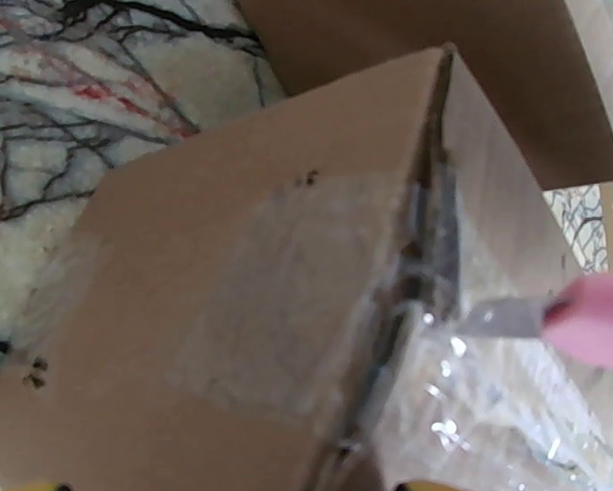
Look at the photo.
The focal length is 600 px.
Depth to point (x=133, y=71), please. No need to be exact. It's roughly 25 cm from the lens.
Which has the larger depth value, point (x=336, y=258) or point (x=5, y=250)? The more distant is point (x=5, y=250).
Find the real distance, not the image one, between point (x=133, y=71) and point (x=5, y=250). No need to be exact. Approximately 10 cm.
